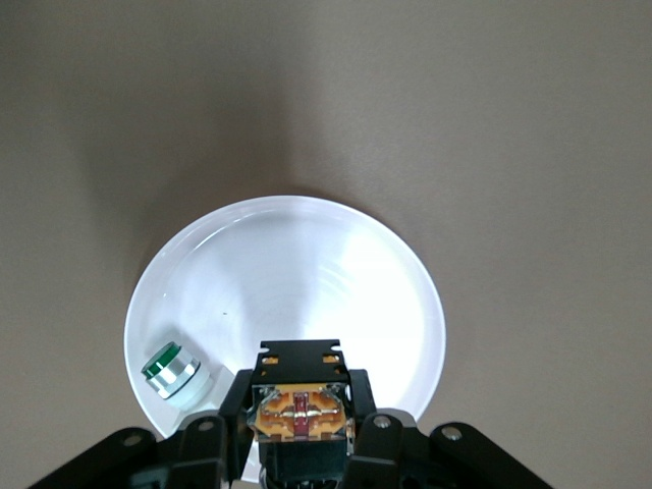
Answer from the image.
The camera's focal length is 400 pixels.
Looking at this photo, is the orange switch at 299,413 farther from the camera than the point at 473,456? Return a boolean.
True

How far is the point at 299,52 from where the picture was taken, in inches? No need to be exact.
From where the picture was taken, the point at 299,52 is about 8 in away.

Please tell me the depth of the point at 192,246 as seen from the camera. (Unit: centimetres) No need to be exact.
The point at 192,246 appears at a camera distance of 22 cm.

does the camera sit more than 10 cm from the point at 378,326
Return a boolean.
True

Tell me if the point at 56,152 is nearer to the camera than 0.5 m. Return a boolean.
True

